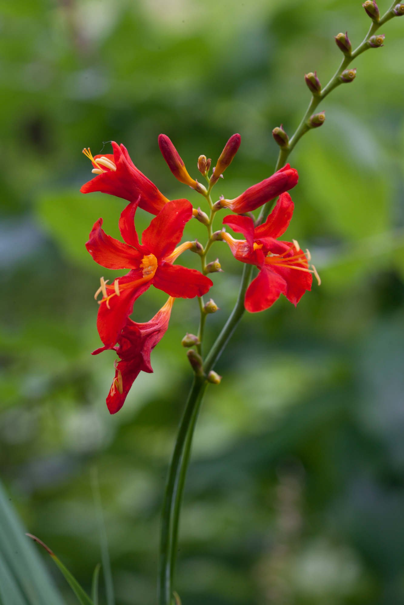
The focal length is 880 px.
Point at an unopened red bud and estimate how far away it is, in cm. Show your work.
Location: (176, 162)
Edges: (159, 135), (199, 191)
Apparent size = √((199 - 159)² + (191 - 135)²) = 69 px
Physical size ≈ 2.1 cm
Distance = focal length × physical size / apparent size = 880 × 2.1 / 69 = 26.8 cm
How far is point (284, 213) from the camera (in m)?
0.251
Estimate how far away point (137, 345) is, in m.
0.245
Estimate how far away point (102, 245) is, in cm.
25.0
